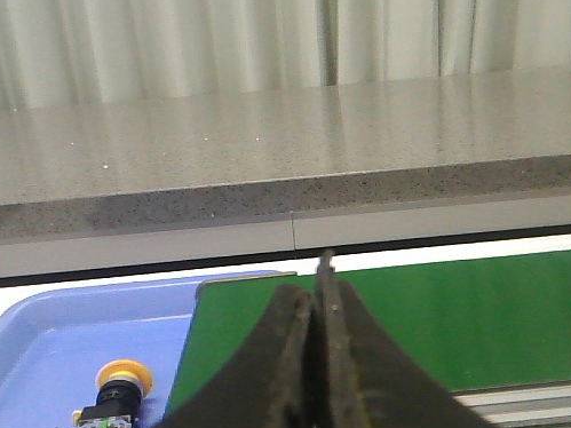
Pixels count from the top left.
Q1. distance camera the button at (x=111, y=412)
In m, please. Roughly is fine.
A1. 0.38 m

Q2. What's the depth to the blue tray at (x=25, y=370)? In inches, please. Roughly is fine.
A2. 19 in

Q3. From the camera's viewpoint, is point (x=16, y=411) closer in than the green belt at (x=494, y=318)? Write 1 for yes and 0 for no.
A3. 0

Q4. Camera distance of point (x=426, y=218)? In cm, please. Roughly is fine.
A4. 62 cm

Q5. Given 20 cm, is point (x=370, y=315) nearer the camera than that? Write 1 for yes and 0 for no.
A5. 1

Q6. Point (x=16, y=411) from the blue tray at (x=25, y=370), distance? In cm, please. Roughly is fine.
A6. 5 cm

